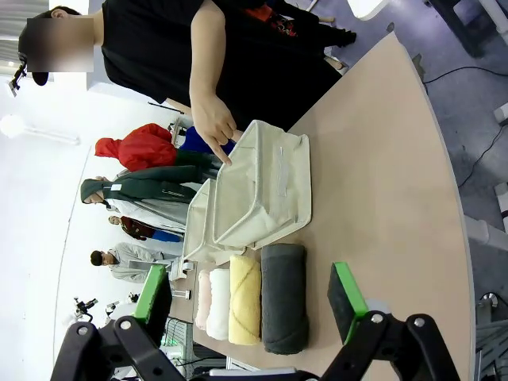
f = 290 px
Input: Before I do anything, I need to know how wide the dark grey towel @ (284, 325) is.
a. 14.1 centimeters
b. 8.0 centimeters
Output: b. 8.0 centimeters
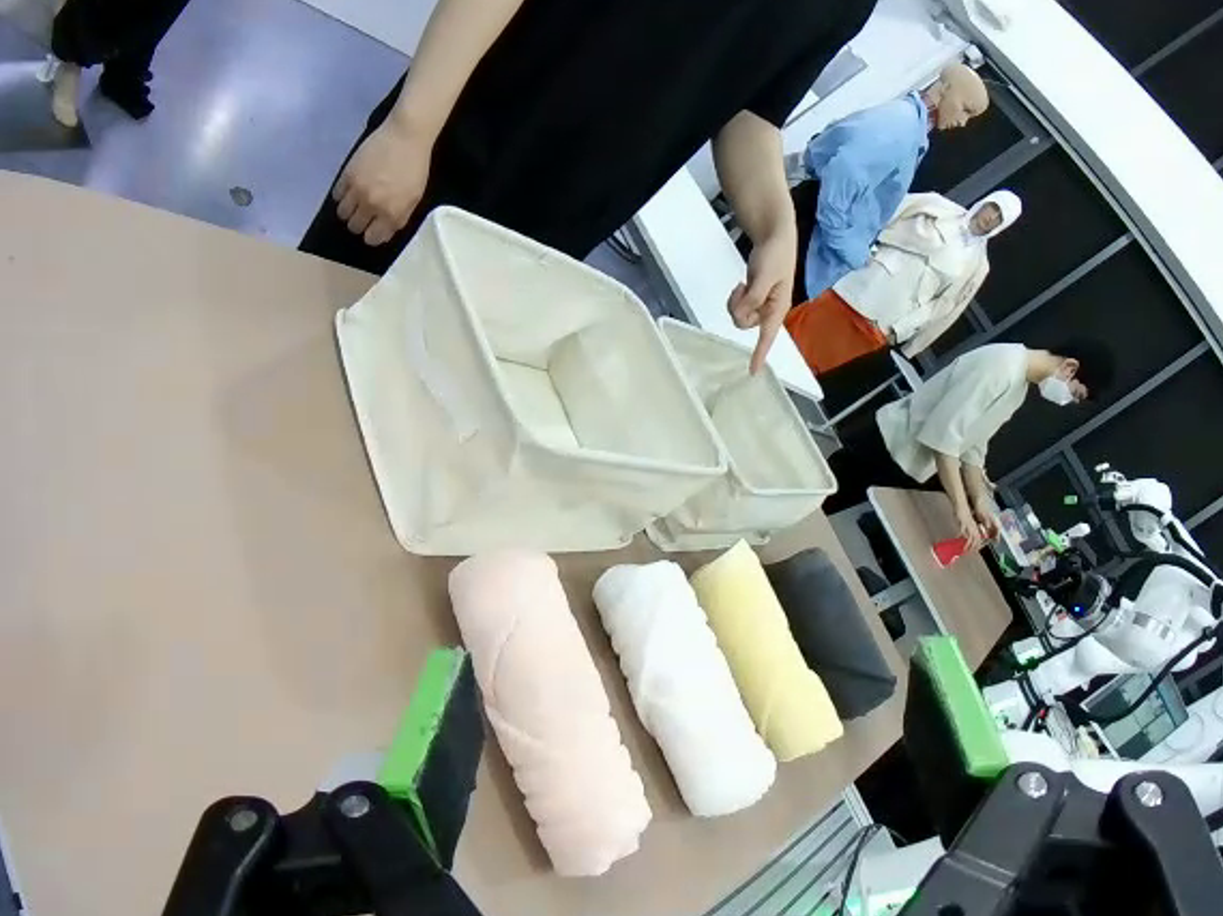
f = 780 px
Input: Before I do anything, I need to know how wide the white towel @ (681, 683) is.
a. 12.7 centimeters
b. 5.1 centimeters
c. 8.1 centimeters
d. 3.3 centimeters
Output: c. 8.1 centimeters
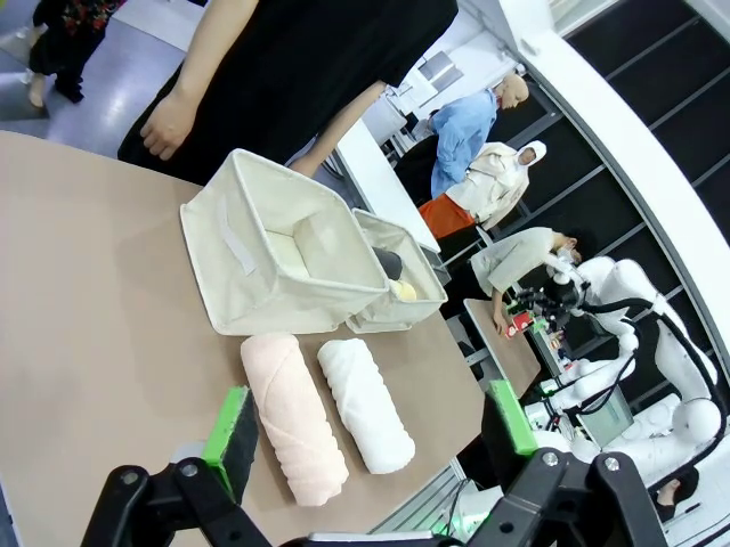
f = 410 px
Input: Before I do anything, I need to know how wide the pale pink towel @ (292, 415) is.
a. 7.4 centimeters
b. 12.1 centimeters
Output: a. 7.4 centimeters
